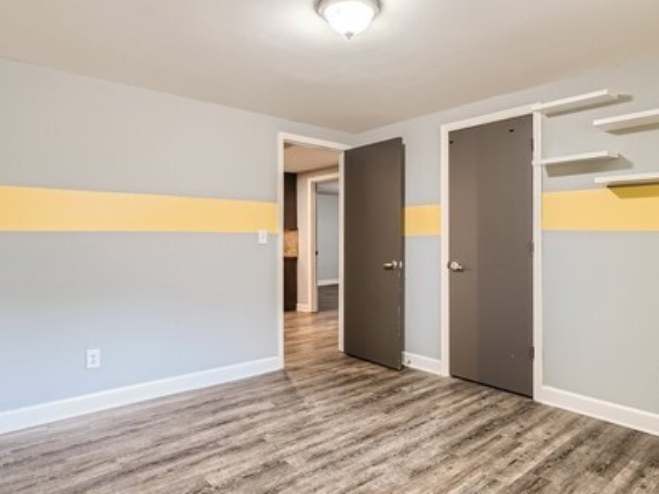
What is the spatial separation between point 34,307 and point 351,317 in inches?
108

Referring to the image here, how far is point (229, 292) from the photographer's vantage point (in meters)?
3.83

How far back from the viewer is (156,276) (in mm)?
3436

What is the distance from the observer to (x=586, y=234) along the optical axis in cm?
294

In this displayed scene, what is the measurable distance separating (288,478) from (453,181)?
269 cm

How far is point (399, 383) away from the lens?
368 centimetres

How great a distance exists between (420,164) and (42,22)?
296 centimetres

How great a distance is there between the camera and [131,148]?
331 centimetres

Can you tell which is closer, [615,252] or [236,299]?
[615,252]

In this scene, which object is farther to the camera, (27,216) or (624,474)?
(27,216)

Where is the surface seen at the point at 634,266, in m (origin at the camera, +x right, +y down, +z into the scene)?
(1.98, 0.12, 2.72)

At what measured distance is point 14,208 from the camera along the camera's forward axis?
2.87 metres

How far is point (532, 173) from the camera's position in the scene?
10.6 ft

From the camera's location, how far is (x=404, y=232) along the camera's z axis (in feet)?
13.7

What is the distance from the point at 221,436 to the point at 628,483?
88.3 inches

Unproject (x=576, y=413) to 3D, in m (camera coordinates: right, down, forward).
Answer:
(1.73, 1.16, 2.94)

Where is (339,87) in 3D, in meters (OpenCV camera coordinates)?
(0.09, -1.21, 3.28)

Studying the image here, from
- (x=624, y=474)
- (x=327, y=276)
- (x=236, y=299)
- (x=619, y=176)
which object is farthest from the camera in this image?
(x=327, y=276)

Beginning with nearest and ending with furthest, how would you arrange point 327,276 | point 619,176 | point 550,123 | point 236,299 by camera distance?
1. point 619,176
2. point 550,123
3. point 236,299
4. point 327,276

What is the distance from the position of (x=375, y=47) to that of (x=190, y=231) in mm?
2038

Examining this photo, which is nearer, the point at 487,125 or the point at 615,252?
the point at 615,252

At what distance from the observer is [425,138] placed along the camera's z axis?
4019 mm

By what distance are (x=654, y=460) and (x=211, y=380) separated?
3.10 metres
